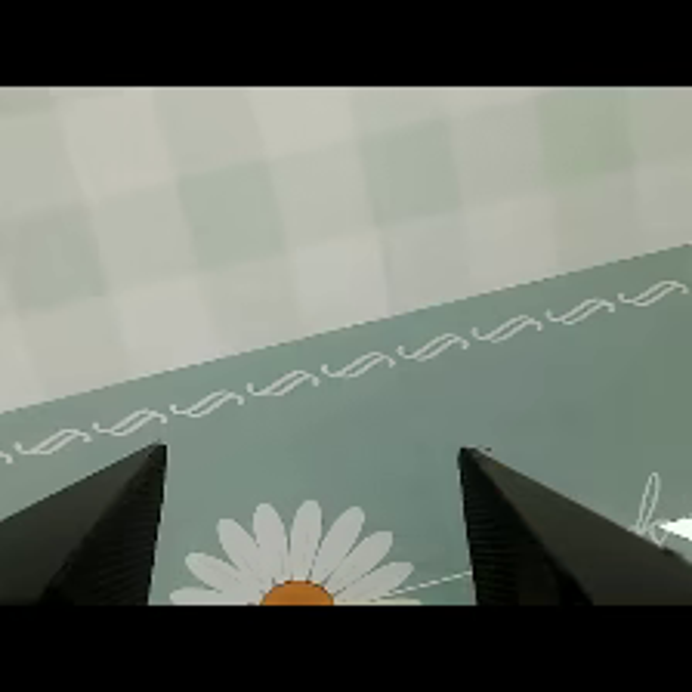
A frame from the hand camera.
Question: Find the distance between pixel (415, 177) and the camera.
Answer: ~0.316 m

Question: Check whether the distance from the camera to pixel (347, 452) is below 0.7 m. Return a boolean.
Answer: true

